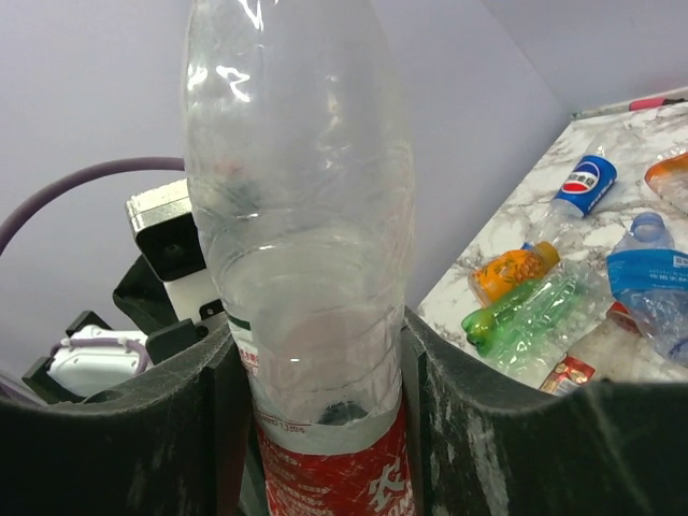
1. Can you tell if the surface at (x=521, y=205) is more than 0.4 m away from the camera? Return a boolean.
True
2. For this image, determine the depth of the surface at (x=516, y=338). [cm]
48
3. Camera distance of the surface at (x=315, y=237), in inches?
4
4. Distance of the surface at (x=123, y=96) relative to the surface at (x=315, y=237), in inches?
27
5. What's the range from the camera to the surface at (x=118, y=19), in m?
0.61
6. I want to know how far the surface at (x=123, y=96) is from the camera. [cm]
63
